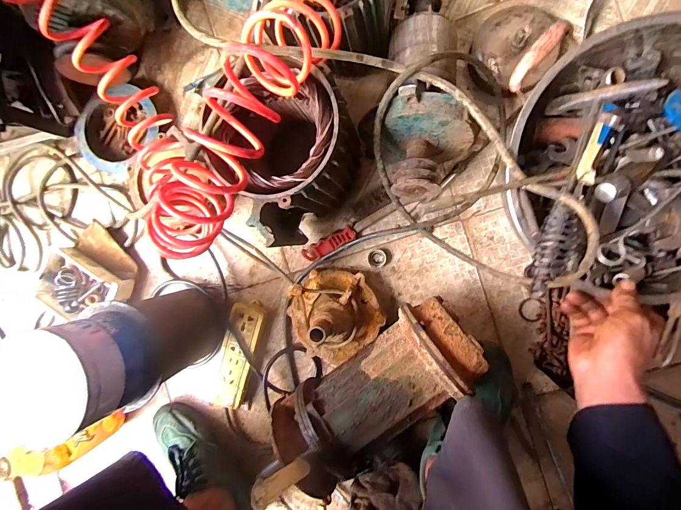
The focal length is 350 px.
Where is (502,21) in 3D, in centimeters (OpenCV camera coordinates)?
(23.8, -34.3, 50.9)

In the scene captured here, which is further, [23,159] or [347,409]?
[23,159]

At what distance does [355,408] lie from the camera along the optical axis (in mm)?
466

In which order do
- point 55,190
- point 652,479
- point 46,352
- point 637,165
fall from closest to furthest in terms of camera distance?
point 652,479
point 637,165
point 55,190
point 46,352

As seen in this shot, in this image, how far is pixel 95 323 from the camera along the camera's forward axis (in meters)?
0.413

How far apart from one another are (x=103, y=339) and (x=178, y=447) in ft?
1.014

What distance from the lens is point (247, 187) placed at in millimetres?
406

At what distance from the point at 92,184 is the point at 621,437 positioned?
85.0 cm

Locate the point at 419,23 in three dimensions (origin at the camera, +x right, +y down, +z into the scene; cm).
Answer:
(10.8, -31.7, 47.4)

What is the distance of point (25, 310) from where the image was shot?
70.7 centimetres

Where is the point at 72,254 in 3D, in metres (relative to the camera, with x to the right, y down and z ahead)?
(-0.499, -0.001, 0.645)

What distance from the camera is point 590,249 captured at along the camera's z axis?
0.370 meters

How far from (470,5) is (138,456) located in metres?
0.848

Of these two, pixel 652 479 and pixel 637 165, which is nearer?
pixel 652 479

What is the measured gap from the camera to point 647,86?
0.373 m

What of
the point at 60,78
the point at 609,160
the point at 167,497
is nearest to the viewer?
the point at 609,160

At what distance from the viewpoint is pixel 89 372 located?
36.7 centimetres

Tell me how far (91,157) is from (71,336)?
0.388 meters

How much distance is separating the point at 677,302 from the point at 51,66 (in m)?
0.899

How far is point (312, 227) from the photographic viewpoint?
23.87 inches

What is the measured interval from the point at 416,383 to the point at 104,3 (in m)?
0.698

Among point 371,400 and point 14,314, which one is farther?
point 14,314

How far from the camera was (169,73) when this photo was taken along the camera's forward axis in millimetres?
642
